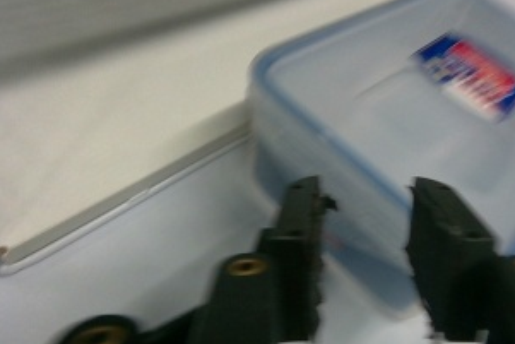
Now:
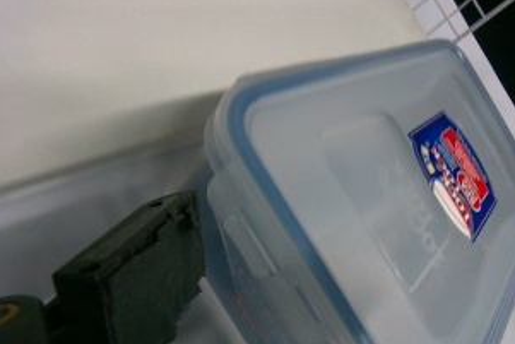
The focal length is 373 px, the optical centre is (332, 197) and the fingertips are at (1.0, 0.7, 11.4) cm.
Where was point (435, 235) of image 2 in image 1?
[453, 127]
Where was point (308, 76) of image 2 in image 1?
[313, 36]
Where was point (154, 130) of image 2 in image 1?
[223, 128]
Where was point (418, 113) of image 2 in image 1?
[421, 38]
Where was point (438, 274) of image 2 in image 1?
[460, 155]
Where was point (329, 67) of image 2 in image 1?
[330, 26]
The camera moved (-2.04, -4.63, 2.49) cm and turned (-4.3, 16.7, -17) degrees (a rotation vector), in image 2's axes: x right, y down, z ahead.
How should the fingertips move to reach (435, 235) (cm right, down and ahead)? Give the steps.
Same point in image 1: (453, 127)
Lens distortion: small
Without the rotation = (453, 127) rotated by (4.3, -16.7, 17) degrees = (361, 124)
Parallax in y = 124 - 235 = -111 px
Pixels from centre = 124 - 197 = -73 px
Depth = (focal length * move down - pixels from centre * move ahead) / parallax = (373 * (-4.63) - (-73) * 2.49) / (-111) = (-1726.99 - (-181.77)) / (-111) = -1545.22 / (-111) = 13.9 cm
Right of the camera = (x - centre x) * depth / focal length = (435 - 332) * 13.9 / 373 = 3.8 cm
Down from the camera = (y - centre y) * depth / focal length = (235 - 197) * 13.9 / 373 = 1.4 cm
From the fingertips = (right, down, depth) - fingertips = (3.8, 1.4, 13.9) - (1.0, 0.7, 11.4) = (2.8, 0.7, 2.5) cm
Between the fingers? no
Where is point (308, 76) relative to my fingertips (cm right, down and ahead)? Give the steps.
Same point in image 1: (313, 36)
Lens distortion: small
Without the rotation = (313, 36) rotated by (4.3, -16.7, 17) degrees = (256, -21)
Parallax in y = -21 - 76 = -97 px
Pixels from centre = -21 - 197 = -218 px
Depth = (focal length * move down - pixels from centre * move ahead) / parallax = (373 * (-4.63) - (-218) * 2.49) / (-97) = (-1726.99 - (-542.82)) / (-97) = -1184.17 / (-97) = 12.2 cm
Right of the camera = (x - centre x) * depth / focal length = (308 - 332) * 12.2 / 373 = -0.8 cm
Down from the camera = (y - centre y) * depth / focal length = (76 - 197) * 12.2 / 373 = -4.0 cm
From the fingertips = (right, down, depth) - fingertips = (-0.8, -4.0, 12.2) - (1.0, 0.7, 11.4) = (-1.8, -4.7, 0.8) cm
Between the fingers? no
